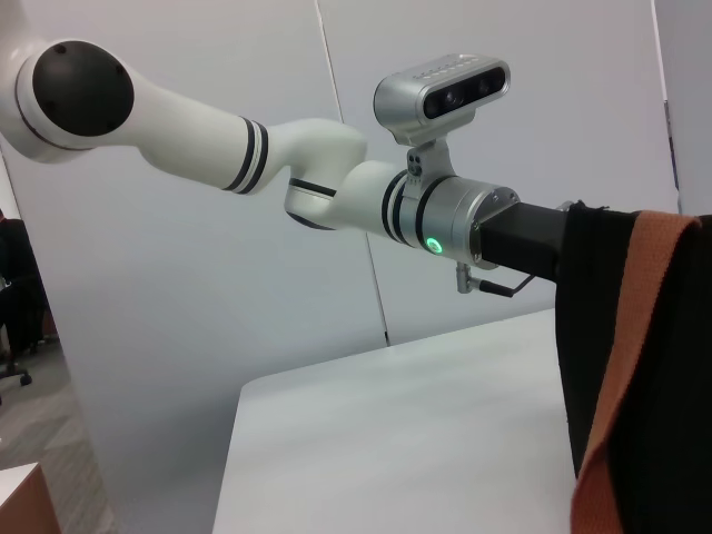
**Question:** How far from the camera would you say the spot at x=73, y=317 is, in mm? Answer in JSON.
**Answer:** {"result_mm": 817}

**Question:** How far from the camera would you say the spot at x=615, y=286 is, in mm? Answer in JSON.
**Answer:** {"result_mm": 309}

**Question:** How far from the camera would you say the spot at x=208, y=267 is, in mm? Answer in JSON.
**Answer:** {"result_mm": 829}

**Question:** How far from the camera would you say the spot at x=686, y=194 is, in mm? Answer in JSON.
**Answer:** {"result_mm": 877}

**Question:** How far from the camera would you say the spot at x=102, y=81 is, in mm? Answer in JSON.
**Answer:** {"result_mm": 420}

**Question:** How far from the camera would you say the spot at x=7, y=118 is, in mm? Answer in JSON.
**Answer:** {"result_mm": 423}

